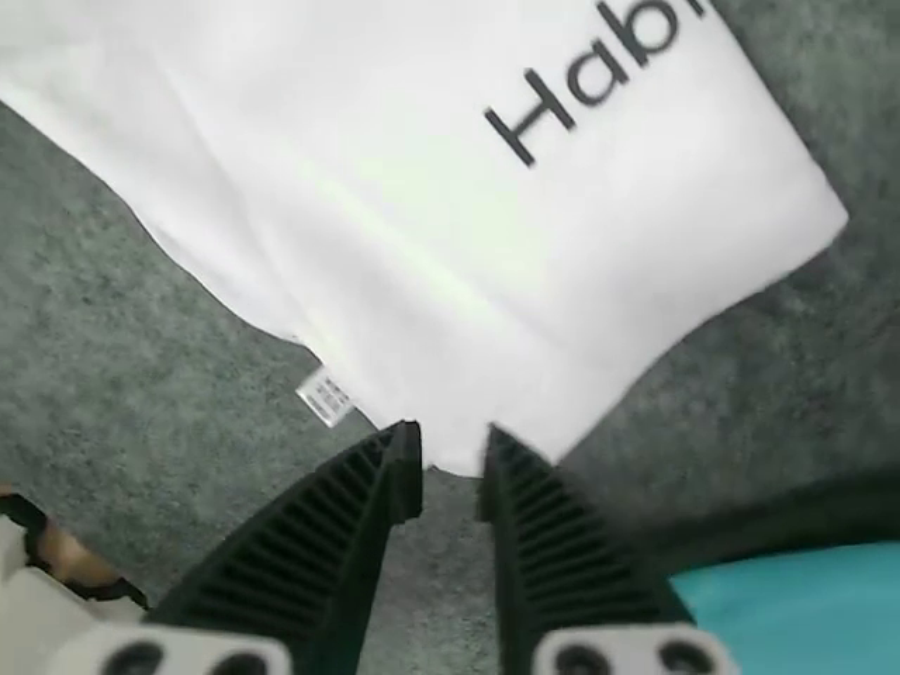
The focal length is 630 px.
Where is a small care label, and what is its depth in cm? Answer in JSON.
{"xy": [326, 398], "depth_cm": 21.4}
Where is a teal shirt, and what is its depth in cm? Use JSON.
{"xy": [802, 606], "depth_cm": 20.2}
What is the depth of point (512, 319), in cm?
19.6
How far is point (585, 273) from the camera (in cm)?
18.9
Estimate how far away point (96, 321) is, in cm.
20.4
